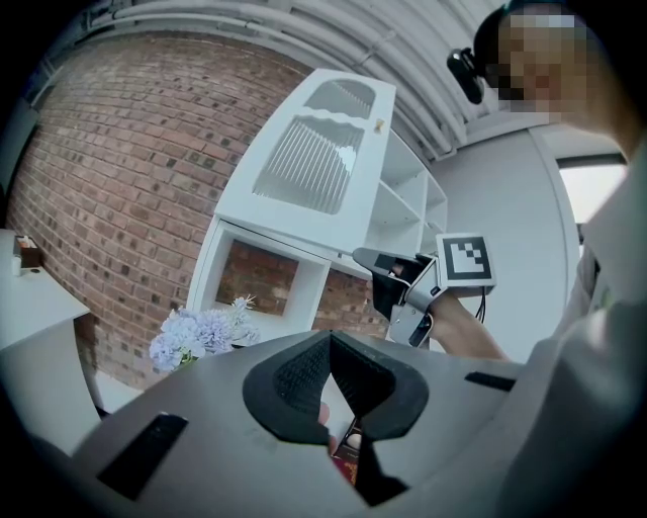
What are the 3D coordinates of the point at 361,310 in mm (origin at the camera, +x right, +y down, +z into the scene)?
(212, 316, 852)

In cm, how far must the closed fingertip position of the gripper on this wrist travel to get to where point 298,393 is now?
5.3

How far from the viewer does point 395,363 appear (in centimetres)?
6.1

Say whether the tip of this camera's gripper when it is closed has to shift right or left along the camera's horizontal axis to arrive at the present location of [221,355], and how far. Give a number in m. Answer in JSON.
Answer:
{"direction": "left", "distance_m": 0.062}

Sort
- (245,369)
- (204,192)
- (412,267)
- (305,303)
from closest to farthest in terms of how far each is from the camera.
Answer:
(245,369) → (412,267) → (305,303) → (204,192)

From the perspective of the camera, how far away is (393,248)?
0.70 meters

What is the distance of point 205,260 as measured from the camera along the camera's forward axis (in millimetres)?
264

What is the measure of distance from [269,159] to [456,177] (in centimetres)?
155.7

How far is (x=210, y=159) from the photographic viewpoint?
479mm

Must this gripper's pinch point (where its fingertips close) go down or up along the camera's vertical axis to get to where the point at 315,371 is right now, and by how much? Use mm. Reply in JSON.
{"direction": "down", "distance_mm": 22}

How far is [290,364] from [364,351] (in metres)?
0.04

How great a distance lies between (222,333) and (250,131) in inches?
31.52

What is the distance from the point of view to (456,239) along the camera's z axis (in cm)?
14.5

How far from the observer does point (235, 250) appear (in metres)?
0.54

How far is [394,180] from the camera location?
2.667 ft

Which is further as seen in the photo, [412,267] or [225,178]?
[225,178]

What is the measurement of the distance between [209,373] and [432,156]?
6.429 ft

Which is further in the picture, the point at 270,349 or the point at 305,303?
the point at 305,303

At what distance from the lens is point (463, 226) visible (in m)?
0.91

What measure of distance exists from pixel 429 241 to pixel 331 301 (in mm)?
656

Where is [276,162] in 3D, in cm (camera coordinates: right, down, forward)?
(-11.2, -21.6, 31.1)

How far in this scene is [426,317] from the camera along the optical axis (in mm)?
158

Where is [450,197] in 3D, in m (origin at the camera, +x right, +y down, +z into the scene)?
(1.071, -0.500, 1.044)

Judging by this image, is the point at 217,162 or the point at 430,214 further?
the point at 430,214

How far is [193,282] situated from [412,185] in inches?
38.22

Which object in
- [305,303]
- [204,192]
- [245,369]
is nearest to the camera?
[245,369]

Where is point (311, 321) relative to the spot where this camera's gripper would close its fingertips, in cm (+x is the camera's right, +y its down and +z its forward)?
(-4.2, 11.6, 26.8)
